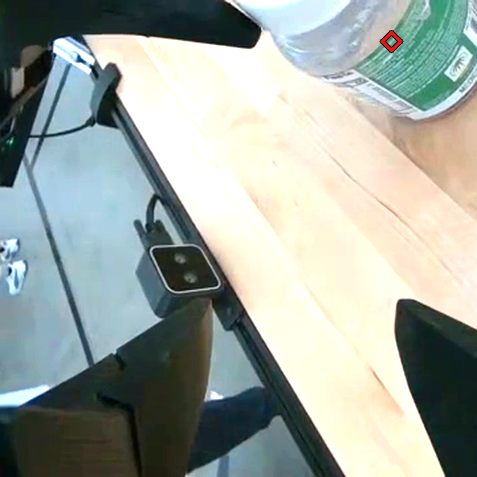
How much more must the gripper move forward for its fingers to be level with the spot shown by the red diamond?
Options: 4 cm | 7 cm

7 cm

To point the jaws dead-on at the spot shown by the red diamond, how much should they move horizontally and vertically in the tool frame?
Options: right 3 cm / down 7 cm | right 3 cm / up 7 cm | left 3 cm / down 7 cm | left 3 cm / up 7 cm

right 3 cm / up 7 cm

